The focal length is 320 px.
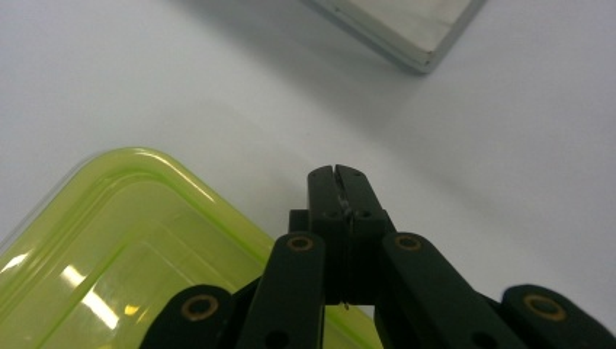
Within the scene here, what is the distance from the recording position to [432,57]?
14.0 centimetres

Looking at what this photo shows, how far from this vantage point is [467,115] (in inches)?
5.80

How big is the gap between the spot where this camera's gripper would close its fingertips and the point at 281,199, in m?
0.037

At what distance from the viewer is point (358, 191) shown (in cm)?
9.3

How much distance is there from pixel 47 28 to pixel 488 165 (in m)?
0.229

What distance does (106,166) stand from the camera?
149 mm

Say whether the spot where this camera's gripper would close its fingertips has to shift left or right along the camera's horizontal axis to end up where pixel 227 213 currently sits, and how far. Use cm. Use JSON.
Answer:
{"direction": "left", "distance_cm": 4.4}

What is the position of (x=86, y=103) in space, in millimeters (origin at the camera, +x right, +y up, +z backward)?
(-108, 35, -154)

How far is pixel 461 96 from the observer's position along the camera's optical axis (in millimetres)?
149

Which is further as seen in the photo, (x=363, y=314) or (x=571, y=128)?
(x=571, y=128)

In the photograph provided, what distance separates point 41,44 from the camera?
160 millimetres

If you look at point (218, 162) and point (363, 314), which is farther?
point (218, 162)

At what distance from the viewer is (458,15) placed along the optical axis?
0.455 ft

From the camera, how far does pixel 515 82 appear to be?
0.149 metres

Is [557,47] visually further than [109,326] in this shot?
Yes

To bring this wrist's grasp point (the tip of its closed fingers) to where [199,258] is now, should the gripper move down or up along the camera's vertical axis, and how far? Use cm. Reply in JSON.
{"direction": "down", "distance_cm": 2.7}

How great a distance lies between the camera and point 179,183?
0.471 ft

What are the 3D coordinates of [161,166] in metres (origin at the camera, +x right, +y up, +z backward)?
(-0.068, 0.004, -0.147)

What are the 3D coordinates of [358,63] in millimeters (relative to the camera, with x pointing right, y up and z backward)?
(25, 55, -153)

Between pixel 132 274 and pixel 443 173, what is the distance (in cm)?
14.3

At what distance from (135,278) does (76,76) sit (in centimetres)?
10.6

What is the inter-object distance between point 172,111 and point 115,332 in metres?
0.099

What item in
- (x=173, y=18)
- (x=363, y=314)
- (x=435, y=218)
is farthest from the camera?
(x=173, y=18)

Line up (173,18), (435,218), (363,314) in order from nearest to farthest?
(363,314) < (435,218) < (173,18)

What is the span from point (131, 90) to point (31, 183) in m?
0.064

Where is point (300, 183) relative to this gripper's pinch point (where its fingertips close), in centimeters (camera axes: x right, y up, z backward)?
(-1.2, 0.4, -3.2)

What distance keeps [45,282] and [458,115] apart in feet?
0.668
